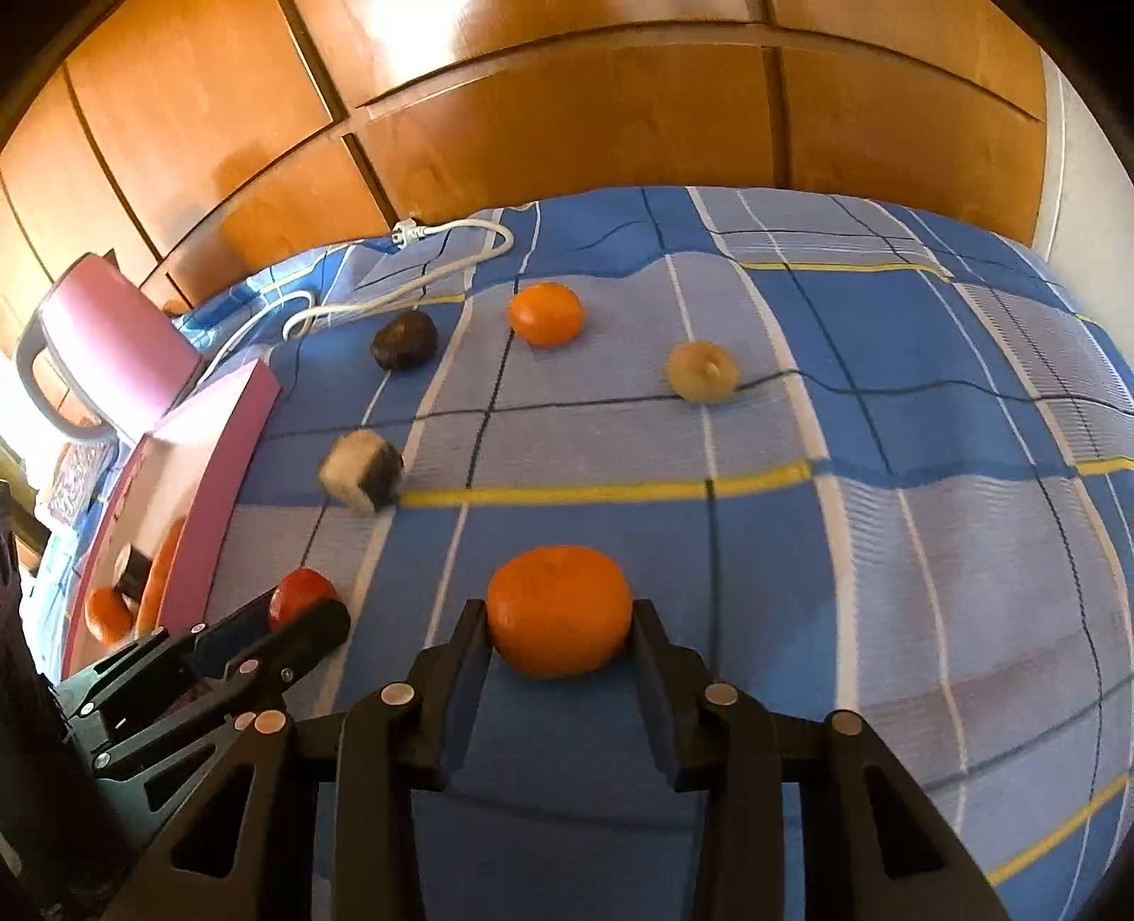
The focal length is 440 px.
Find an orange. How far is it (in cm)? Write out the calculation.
Pixel: (560, 610)
Endpoints: (487, 616), (632, 606)
Size in pixels = √((632 − 487)² + (616 − 606)²) = 145 px
Physical size ≈ 3.6 cm
Depth = focal length × physical size ÷ size in pixels = 440 × 3.6 ÷ 145 = 10.9 cm
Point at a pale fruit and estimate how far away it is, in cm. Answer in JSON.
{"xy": [702, 370], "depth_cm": 15.3}
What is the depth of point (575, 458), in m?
0.167
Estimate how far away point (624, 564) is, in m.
0.137
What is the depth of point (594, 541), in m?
0.144
